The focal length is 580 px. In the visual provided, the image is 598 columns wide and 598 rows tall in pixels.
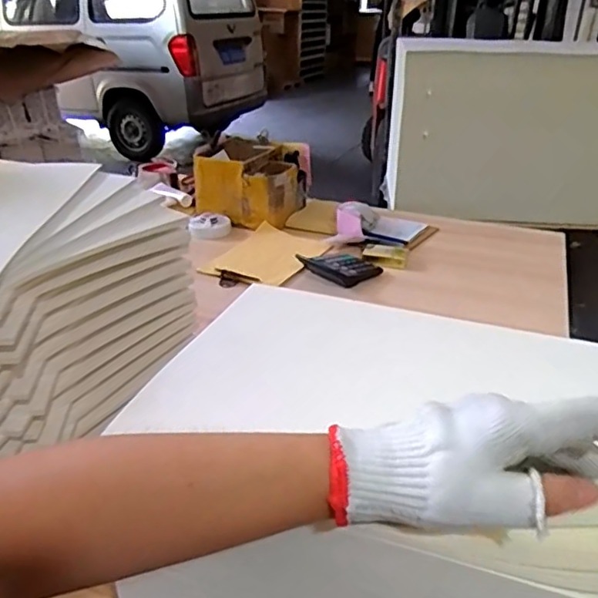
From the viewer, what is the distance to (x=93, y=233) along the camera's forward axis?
56.5cm

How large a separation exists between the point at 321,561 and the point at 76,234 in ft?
1.230

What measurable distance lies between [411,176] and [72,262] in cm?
201.4

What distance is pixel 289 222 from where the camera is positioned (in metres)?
1.316

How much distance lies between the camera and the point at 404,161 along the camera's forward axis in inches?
92.43

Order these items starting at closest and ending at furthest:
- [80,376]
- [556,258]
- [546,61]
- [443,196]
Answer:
1. [80,376]
2. [556,258]
3. [546,61]
4. [443,196]

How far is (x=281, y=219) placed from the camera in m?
1.287

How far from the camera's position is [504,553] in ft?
0.978

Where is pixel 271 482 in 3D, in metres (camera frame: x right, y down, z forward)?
(-0.014, 0.094, 0.297)

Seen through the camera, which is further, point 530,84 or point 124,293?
point 530,84

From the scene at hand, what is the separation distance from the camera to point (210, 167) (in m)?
1.247

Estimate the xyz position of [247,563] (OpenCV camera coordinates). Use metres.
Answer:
(-0.033, 0.169, 0.370)

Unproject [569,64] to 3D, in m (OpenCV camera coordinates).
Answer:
(0.977, -0.846, 2.092)

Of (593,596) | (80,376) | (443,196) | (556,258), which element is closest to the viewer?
(593,596)

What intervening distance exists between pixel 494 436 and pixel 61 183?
59.3 cm

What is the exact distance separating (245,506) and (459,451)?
0.111m

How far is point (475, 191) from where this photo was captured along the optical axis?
2.372m

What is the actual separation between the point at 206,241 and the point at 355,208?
327mm

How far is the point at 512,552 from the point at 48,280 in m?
0.413

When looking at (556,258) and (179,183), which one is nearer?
(556,258)

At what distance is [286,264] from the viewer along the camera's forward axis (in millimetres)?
1108

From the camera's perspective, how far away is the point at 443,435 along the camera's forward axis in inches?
11.51

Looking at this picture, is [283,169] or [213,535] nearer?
[213,535]
